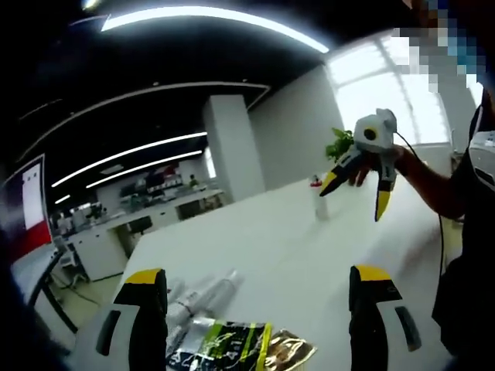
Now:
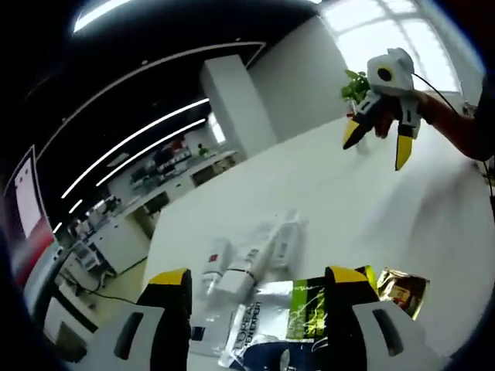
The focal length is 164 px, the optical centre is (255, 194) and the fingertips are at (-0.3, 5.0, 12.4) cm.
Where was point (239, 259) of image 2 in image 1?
[184, 296]
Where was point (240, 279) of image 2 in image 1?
[179, 310]
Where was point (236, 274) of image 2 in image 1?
[178, 306]
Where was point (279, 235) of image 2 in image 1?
[215, 286]
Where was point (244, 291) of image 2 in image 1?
[180, 318]
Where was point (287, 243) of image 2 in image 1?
[217, 293]
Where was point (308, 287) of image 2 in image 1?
[226, 325]
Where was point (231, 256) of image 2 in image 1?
[181, 293]
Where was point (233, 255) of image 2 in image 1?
[183, 292]
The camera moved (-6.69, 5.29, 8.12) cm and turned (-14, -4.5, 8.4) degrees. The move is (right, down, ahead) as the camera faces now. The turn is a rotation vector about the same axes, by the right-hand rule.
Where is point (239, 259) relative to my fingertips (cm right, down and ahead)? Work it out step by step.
Same point in image 1: (184, 296)
Lens distortion: too large to triangulate
Estimated depth ≈ 21.5 cm
Right of the camera ≈ -2.2 cm
Down from the camera ≈ 8.9 cm
Offset = (right, down, depth) − fingertips = (-2.2, 8.9, 21.5) − (-0.3, 5.0, 12.4) = (-1.9, 3.9, 9.1) cm
Is that point where the fingertips would close? no
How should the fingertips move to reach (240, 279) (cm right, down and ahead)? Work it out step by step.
Same point in image 1: (179, 310)
Lens distortion: too large to triangulate
Estimated depth ≈ 17.9 cm
Right of the camera ≈ -1.7 cm
Down from the camera ≈ 10.2 cm
Offset = (right, down, depth) − fingertips = (-1.7, 10.2, 17.9) − (-0.3, 5.0, 12.4) = (-1.4, 5.2, 5.5) cm
Is that point where the fingertips would close? no
